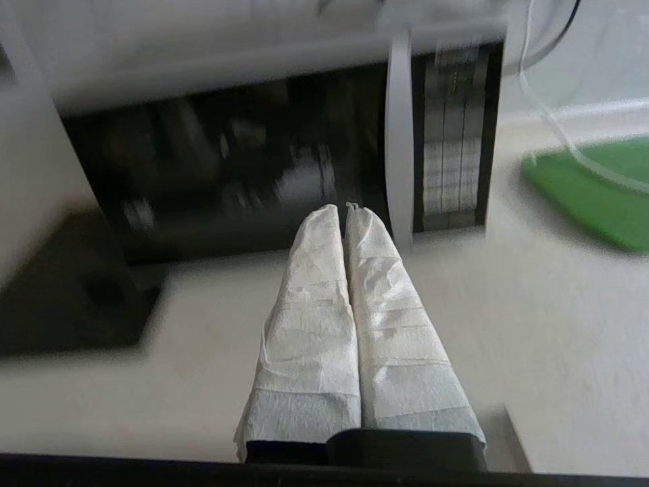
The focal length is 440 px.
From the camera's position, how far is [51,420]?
1.348 ft

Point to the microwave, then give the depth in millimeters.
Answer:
(243, 162), 514 millimeters

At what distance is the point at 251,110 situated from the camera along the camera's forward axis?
1.574 ft

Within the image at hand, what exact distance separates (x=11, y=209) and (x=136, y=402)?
22.86 inches

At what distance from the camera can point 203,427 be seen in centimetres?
39.2

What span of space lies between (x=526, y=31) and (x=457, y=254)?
403mm

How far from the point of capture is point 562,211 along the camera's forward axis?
58.6cm

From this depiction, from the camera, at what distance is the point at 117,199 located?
1.733 feet

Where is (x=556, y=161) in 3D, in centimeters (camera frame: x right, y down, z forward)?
(35.6, -12.6, 68.3)

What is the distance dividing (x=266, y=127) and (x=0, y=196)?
2.203 ft

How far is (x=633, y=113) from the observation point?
763 millimetres

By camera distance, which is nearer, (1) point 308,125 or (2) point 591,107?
(1) point 308,125

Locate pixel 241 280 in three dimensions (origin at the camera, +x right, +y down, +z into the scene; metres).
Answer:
(-0.107, 0.046, 0.541)

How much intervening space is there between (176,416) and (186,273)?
8.24 inches

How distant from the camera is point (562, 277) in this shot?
492 millimetres

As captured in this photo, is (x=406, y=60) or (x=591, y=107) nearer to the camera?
(x=406, y=60)

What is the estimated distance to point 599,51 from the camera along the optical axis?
0.718 m
